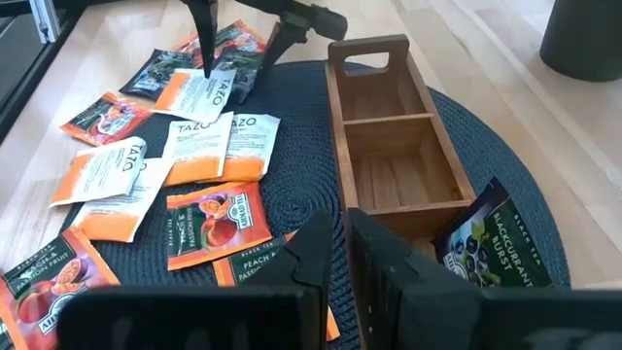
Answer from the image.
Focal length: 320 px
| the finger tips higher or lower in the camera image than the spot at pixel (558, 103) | Lower |
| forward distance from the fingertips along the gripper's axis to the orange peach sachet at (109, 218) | 12.9 cm |
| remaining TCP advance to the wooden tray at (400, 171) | 14.5 cm |
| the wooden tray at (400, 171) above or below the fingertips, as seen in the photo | Above |
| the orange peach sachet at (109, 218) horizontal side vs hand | Left |
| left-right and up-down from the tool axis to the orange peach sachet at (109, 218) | Left 17.5 cm, then down 6.6 cm |
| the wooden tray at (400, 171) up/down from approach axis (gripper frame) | Down 3.2 cm |
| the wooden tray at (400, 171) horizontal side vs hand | Right |
